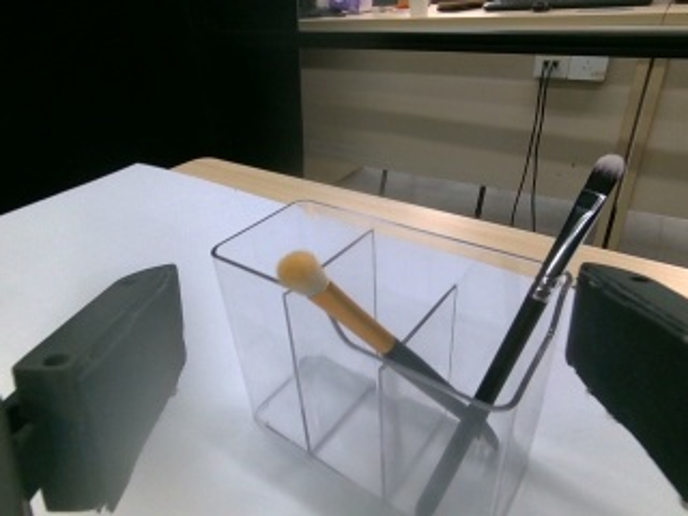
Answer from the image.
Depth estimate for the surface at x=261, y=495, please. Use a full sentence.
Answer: The surface at x=261, y=495 appears at a camera distance of 0.20 m.
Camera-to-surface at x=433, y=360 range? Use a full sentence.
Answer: The range from the camera to the surface at x=433, y=360 is 0.19 m.
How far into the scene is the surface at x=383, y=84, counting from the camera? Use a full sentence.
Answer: Looking through the camera, the surface at x=383, y=84 is about 1.55 m away.
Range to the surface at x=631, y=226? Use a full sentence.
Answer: The surface at x=631, y=226 lies at roughly 1.64 m from the camera.
